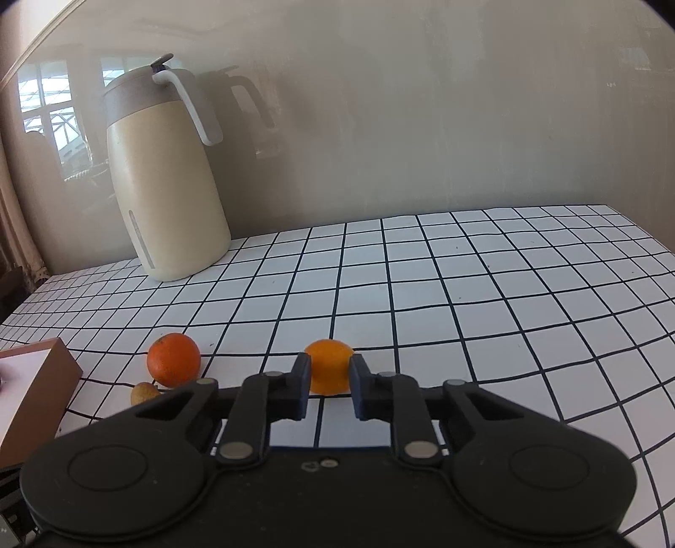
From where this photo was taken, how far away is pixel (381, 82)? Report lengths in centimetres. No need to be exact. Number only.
34
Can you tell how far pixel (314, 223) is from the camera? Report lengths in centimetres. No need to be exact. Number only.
45
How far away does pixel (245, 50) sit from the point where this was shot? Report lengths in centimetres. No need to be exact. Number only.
33
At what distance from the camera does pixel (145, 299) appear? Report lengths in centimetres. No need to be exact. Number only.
34
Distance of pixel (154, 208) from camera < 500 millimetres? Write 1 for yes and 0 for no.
1
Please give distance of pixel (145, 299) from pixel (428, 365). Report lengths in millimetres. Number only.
329
